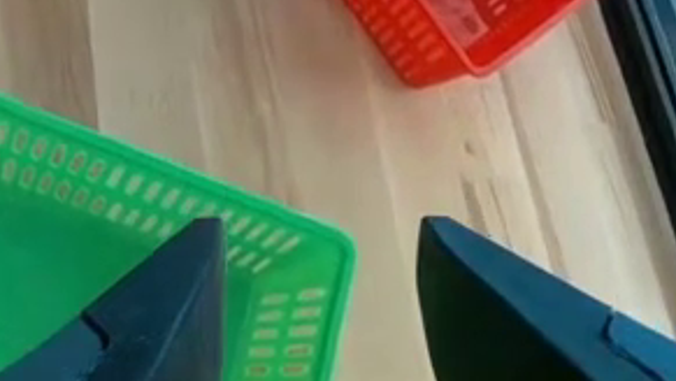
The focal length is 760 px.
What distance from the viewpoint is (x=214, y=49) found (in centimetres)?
34.1

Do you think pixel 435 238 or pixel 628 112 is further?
pixel 628 112

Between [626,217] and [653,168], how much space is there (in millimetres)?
44

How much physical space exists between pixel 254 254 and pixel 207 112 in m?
0.074

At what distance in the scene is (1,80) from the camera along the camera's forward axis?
11.36 inches

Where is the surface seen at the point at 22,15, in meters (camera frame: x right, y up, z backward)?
(-0.133, 0.074, -0.299)

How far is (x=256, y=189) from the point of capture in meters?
0.333

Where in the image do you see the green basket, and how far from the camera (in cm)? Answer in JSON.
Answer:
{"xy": [84, 277], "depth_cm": 28.3}

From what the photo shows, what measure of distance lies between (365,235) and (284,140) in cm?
5.8

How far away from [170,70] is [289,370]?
140 mm

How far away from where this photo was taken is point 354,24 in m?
0.385

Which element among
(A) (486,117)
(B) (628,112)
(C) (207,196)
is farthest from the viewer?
(B) (628,112)

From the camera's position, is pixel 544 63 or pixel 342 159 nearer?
pixel 342 159

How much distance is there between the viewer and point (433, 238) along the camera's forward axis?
9.9cm

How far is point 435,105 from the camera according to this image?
39.6 centimetres

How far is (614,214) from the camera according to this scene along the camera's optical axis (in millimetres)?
437

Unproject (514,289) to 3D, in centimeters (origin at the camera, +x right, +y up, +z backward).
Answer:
(1.8, -1.0, -8.4)

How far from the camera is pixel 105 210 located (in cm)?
28.2
